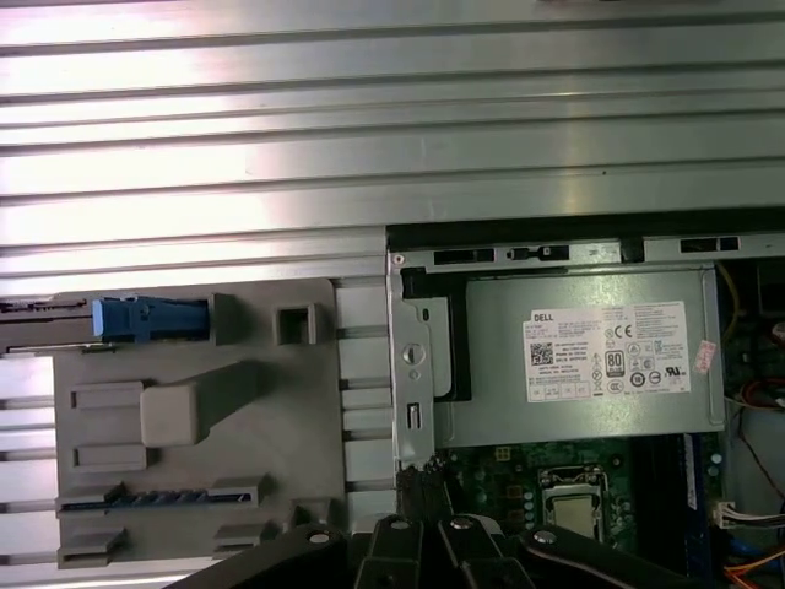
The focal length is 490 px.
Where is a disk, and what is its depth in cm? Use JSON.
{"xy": [142, 319], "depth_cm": 24.8}
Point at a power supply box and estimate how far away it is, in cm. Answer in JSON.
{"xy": [578, 405], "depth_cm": 22.4}
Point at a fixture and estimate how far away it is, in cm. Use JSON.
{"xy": [294, 405], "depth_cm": 37.1}
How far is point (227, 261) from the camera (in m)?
0.38
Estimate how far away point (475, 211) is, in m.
0.38
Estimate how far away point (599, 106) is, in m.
0.39
